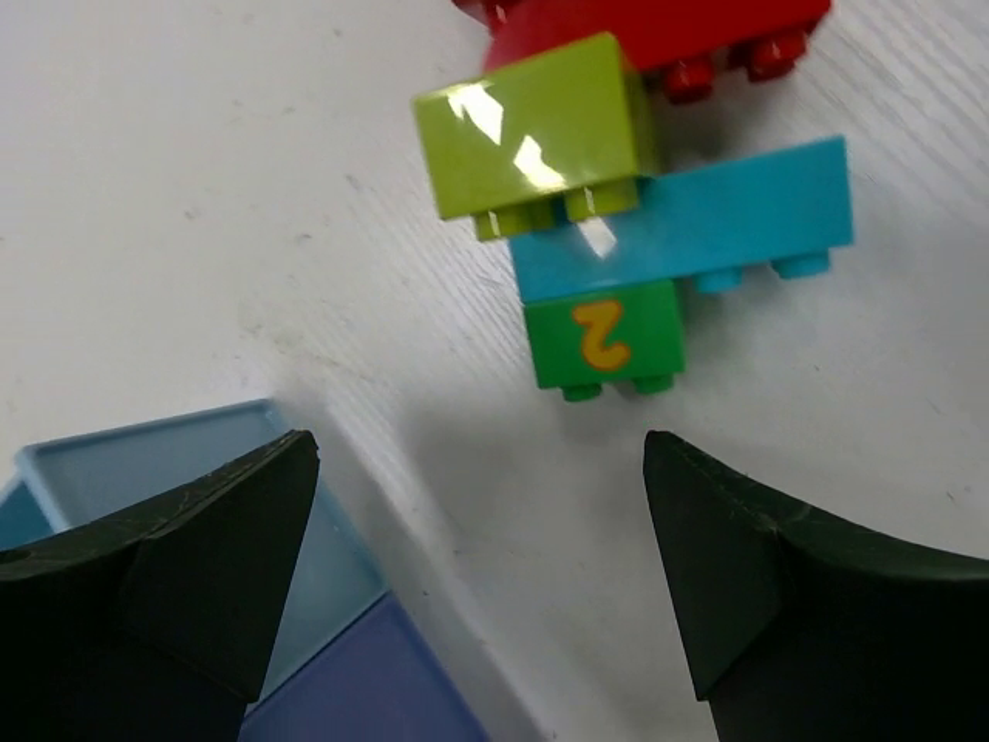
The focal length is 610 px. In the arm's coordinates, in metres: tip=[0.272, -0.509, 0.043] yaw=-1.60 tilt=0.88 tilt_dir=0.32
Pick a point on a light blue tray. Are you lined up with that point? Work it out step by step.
Light blue tray: pixel (81, 478)
Where the gripper would land, going straight down: (504, 433)
Gap right in the picture: about -0.078 m
Gap up in the picture: about -0.004 m
Picture right, in the arm's axes = (cos(yaw), sin(yaw)) = (cos(-1.60), sin(-1.60)) = (-0.029, -1.000)
Picture up, in the arm's axes = (-sin(yaw), cos(yaw)) = (1.000, -0.029)
Move = gap right * picture right + gap up * picture up = -0.078 * (-0.029, -1.000) + (-0.004) * (1.000, -0.029) = (-0.002, 0.078) m
Target = tip + move = (0.272, -0.509) + (-0.002, 0.078) = (0.270, -0.431) m
Length of the move = sqrt((-0.002)^2 + 0.078^2) = 0.078 m
Lined up (within 0.02 m)? 0.078 >= 0.02, so no
